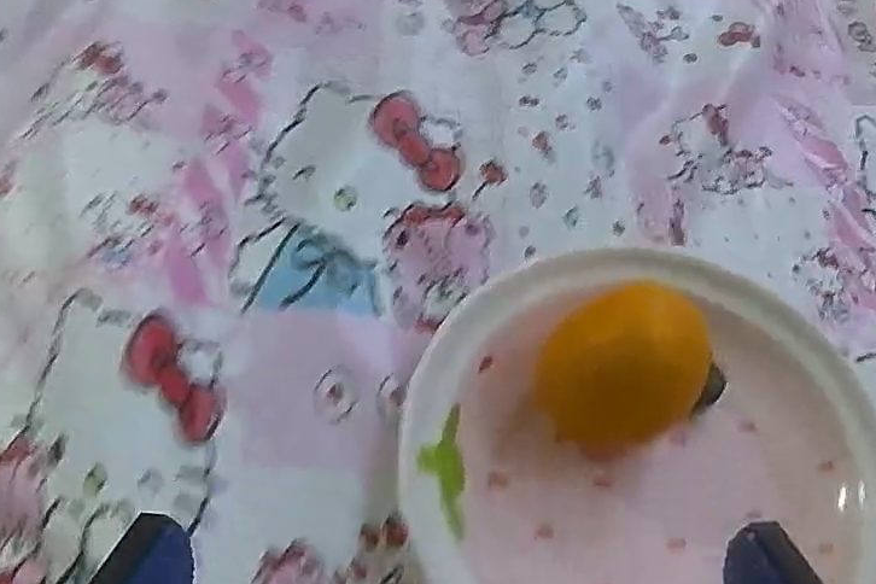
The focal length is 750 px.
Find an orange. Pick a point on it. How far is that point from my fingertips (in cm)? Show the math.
Where the fingertips would meet: pixel (454, 521), depth ≈ 13.1 cm
Orange: pixel (622, 372), depth ≈ 24.7 cm
Ahead = object depth − fingertip depth = 24.7 − 13.1 = 11.6 cm
Right of the fingertips ≈ 5.6 cm
Down from the fingertips ≈ -2.0 cm
Straight-line distance = √(ahead² + right² + down²) = √(11.6² + 5.6² + (-2.0)²) = 13.0 cm
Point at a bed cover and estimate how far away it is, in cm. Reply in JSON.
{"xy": [393, 51], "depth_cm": 36.9}
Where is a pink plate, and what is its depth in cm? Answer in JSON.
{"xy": [574, 573], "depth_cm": 25.2}
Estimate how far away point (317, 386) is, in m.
0.26
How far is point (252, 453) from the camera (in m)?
0.25
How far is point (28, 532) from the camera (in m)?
0.21
